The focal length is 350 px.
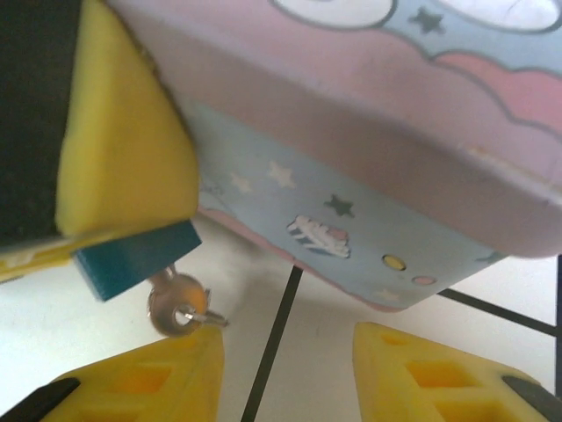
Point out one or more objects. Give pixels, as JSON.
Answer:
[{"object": "silver key", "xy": [171, 303]}, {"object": "padlock", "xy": [132, 262]}]

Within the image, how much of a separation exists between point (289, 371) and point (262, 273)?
1.31 inches

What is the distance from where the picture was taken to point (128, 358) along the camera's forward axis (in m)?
0.073

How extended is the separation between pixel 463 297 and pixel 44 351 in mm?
144

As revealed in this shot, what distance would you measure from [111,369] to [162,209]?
35 mm

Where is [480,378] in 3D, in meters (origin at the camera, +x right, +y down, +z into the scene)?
(0.036, 0.030, 0.062)

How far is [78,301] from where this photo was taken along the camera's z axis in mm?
114

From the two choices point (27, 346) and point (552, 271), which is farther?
point (552, 271)

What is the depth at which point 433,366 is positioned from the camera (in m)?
0.070

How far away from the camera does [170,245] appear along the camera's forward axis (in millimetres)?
68

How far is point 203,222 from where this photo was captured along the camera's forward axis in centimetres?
12.8

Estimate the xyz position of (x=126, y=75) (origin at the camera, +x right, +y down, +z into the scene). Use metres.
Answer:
(-0.022, -0.020, 0.049)

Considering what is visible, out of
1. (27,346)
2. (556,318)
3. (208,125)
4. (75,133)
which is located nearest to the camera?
(75,133)

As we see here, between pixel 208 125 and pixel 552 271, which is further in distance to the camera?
pixel 552 271

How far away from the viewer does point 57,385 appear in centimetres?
6.3

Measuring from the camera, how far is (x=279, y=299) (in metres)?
0.121

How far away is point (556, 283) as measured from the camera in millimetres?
134

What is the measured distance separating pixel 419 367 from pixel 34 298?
0.384 feet
